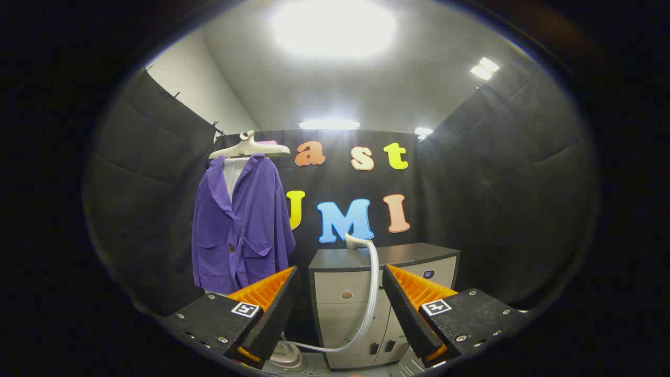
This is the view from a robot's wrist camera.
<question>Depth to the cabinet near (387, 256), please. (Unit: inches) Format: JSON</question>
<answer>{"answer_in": 21.9}</answer>
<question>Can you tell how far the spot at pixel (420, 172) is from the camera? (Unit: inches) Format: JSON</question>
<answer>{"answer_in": 44.9}</answer>
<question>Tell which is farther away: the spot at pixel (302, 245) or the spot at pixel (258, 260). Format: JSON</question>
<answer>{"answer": "spot at pixel (302, 245)"}</answer>
